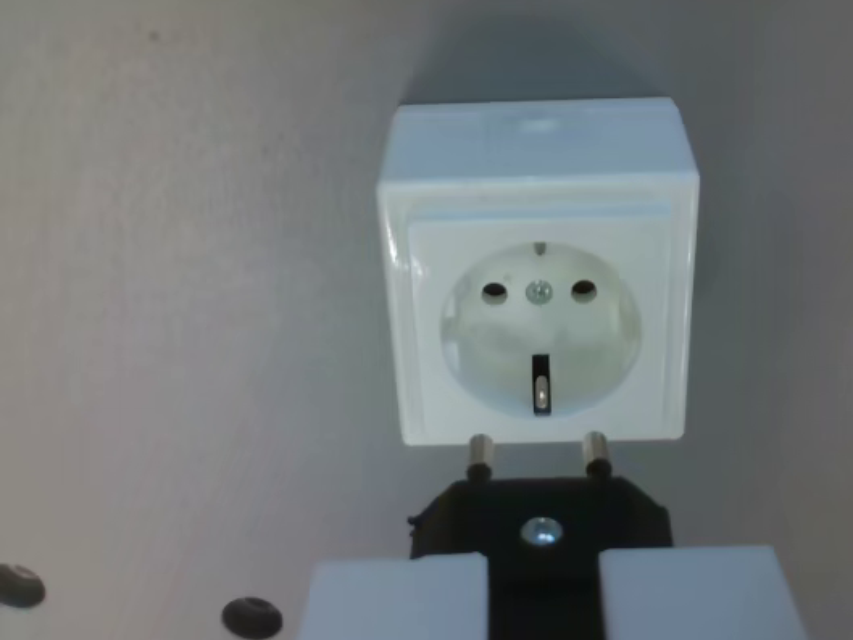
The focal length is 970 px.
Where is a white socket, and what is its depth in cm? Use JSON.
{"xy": [539, 220], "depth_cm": 18.4}
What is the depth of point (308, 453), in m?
0.270
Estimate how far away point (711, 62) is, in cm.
21.9
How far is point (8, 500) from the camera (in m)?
0.278
